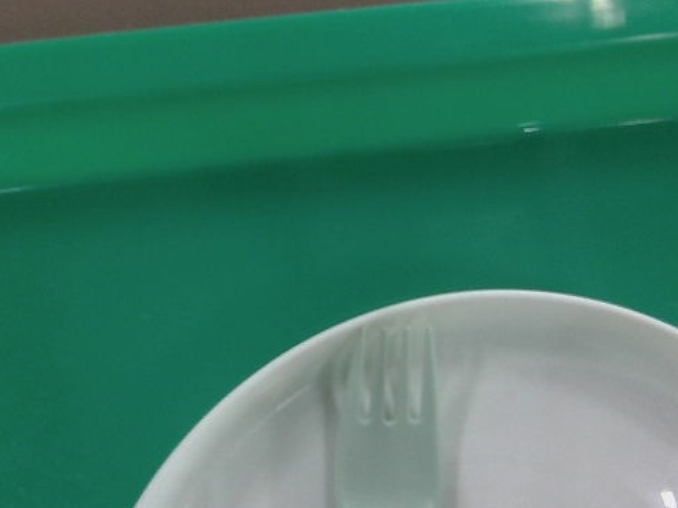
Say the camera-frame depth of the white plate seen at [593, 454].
156 millimeters from the camera.

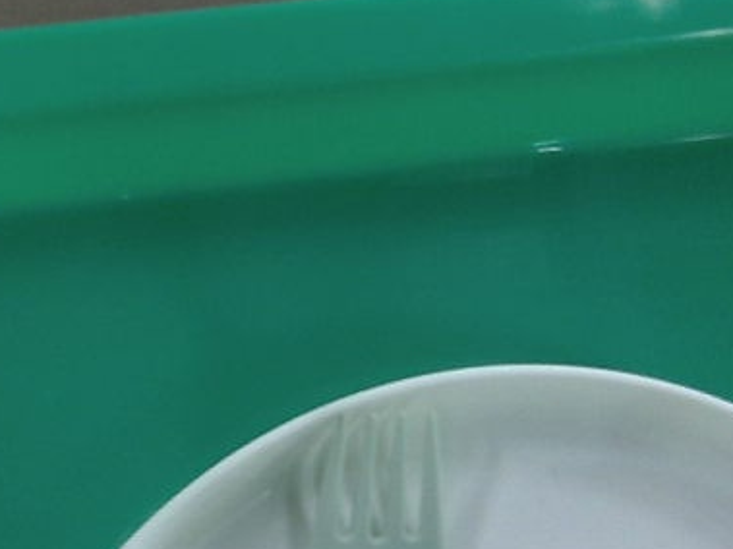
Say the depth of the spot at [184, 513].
147 millimeters from the camera.

